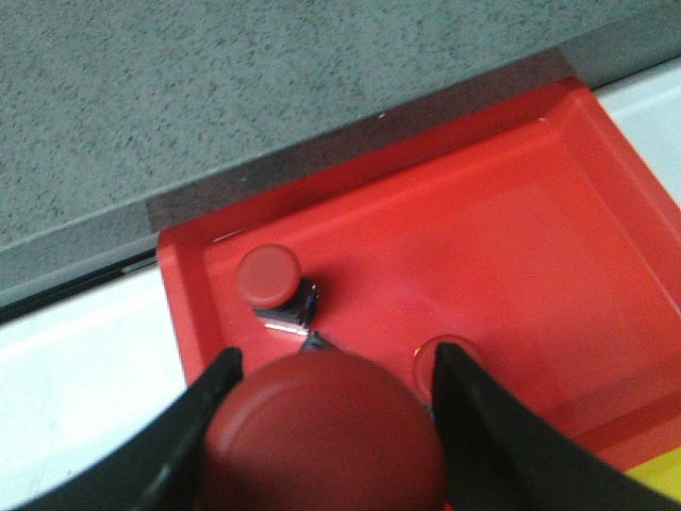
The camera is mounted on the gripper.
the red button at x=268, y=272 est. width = 3.5 centimeters
